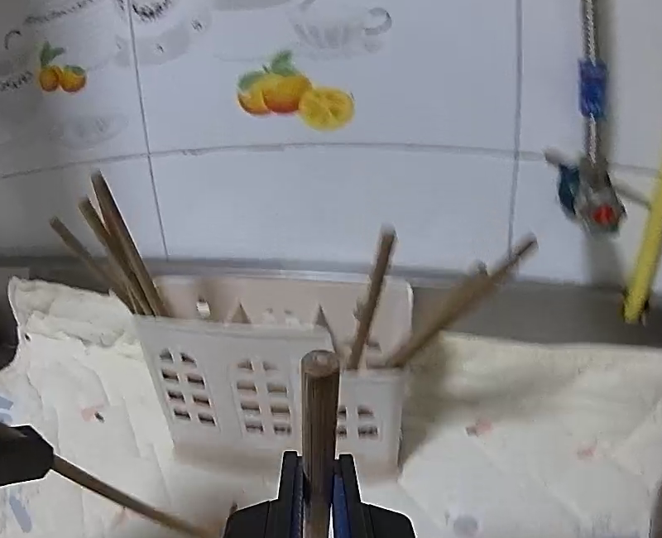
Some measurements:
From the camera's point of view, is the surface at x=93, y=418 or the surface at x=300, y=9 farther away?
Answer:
The surface at x=93, y=418
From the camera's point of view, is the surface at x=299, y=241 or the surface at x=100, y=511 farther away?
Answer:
The surface at x=299, y=241
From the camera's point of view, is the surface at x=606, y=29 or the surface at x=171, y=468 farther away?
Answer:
The surface at x=171, y=468
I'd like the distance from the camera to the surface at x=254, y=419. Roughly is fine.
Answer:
About 35 centimeters
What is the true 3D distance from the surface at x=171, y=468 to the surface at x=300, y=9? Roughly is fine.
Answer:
About 39 centimeters
